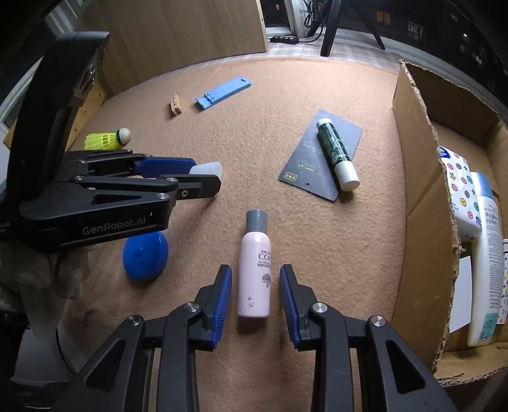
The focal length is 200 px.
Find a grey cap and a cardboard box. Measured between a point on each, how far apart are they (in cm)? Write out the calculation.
Grey cap: at (257, 221), depth ≈ 13.2 cm
Cardboard box: at (416, 177), depth ≈ 10.6 cm
Gap across the image ≈ 12.3 cm
Depth gap = 13.2 - 10.6 = 2.6 cm
Total distance = √(gap across the image² + depth gap²) = √(12.3² + 2.6²) = 12.6 cm
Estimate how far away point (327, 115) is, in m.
0.178
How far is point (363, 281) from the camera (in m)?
0.117
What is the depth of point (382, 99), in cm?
17.3
